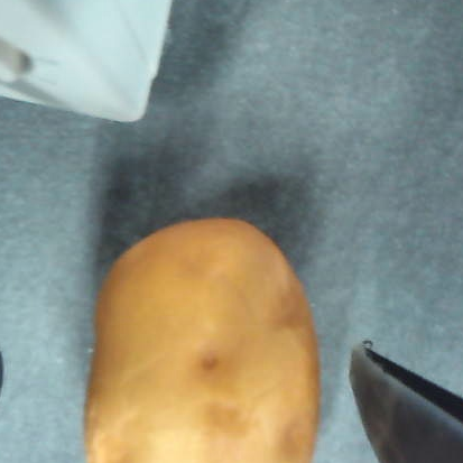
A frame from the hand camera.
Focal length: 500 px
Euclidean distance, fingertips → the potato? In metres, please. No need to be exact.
0.03 metres.

